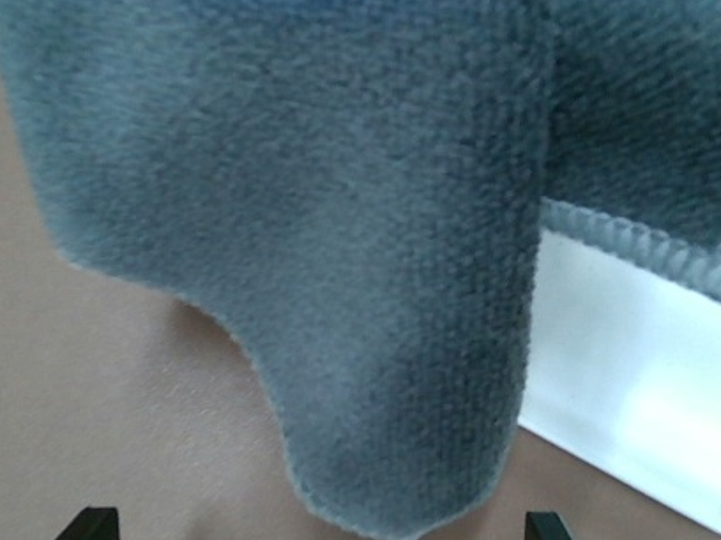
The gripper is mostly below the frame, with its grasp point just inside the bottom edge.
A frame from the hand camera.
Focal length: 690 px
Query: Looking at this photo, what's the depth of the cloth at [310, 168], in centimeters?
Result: 10.3 centimeters
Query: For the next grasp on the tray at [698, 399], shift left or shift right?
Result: right
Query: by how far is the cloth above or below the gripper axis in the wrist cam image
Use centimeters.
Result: 8.2 centimeters up
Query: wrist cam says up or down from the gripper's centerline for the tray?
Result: up
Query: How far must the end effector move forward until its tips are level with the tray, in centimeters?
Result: 4.4 centimeters
